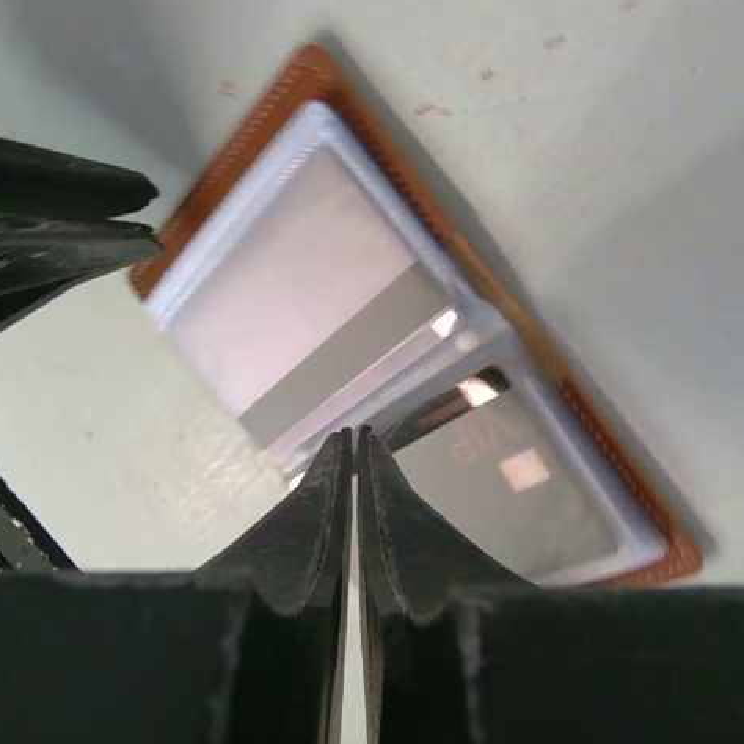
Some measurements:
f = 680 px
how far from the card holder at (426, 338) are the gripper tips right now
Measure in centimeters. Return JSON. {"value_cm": 3.5}
